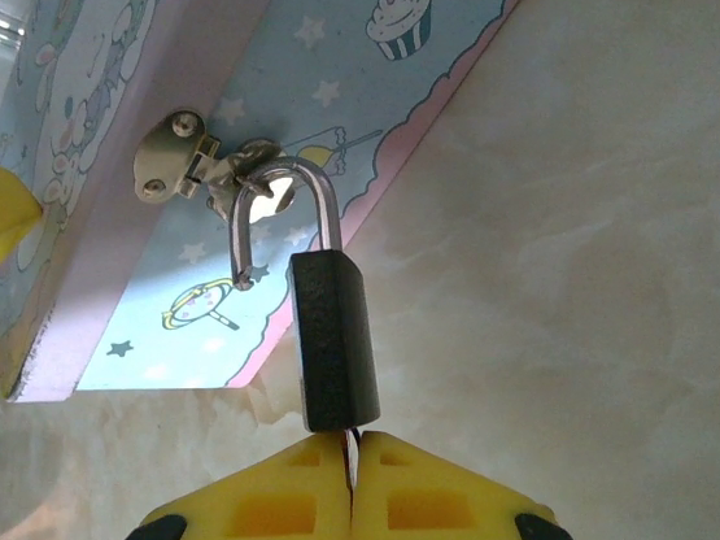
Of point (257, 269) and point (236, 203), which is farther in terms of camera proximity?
point (257, 269)

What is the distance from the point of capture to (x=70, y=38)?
0.446 feet

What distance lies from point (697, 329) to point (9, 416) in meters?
0.461

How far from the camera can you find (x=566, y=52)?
0.386ft

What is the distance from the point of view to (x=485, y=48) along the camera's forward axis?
133 mm

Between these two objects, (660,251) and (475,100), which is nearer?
(660,251)

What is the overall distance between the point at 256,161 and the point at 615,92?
79mm

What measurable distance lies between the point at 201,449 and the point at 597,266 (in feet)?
0.521

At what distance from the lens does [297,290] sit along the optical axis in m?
0.087

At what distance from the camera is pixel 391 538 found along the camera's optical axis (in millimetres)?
60

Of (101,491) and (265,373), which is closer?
(265,373)

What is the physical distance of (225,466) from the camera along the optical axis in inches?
7.23

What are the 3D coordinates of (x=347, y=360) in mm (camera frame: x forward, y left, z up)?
(83, 2, -15)

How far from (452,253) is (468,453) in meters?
0.048

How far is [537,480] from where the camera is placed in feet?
0.354

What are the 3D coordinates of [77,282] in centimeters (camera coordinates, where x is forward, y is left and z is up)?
(11.7, 6.7, -0.3)

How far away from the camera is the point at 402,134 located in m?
0.138

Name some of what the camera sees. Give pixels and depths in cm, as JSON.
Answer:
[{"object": "thin key", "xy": [349, 443], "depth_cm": 8.6}, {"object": "blue tin", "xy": [317, 69], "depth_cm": 11.3}, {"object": "padlock", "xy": [334, 340], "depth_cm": 8.4}]
